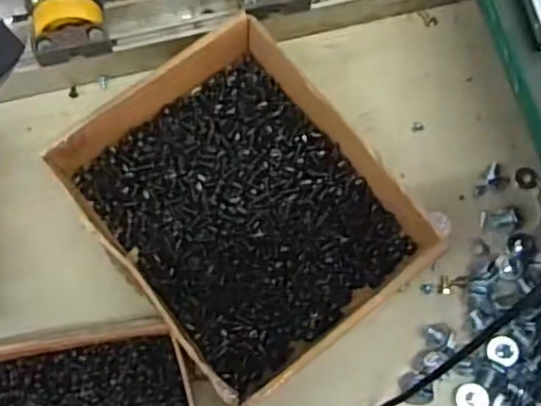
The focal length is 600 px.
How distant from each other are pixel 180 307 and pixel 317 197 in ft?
0.40

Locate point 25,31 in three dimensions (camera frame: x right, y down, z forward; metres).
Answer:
(-0.179, -0.125, 0.436)

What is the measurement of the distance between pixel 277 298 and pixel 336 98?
160mm

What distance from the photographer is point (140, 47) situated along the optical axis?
17.45 inches

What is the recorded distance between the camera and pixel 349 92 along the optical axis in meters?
0.46

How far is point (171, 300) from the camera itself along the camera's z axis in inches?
16.13

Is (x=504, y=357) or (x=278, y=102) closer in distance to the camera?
(x=504, y=357)

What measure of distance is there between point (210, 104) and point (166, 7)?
8.7cm

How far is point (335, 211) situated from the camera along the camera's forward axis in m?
0.43

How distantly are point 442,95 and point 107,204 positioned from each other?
27.1 centimetres

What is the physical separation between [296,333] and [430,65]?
0.24 metres

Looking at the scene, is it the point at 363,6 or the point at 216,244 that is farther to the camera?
the point at 363,6

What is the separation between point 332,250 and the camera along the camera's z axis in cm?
42.2

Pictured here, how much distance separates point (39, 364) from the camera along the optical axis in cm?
39.0

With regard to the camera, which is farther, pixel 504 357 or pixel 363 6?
pixel 363 6

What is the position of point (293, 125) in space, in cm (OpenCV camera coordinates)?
(1.7, -5.7, 44.4)

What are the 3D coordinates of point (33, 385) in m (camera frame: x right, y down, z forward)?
(-0.155, 0.119, 0.386)

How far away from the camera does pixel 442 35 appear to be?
48.6cm

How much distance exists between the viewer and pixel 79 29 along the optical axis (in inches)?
16.47

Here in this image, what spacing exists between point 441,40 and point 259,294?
0.825ft

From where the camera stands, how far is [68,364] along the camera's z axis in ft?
1.29

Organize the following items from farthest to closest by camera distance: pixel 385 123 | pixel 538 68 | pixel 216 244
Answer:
pixel 385 123, pixel 216 244, pixel 538 68

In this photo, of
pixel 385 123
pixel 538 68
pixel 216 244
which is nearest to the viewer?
pixel 538 68
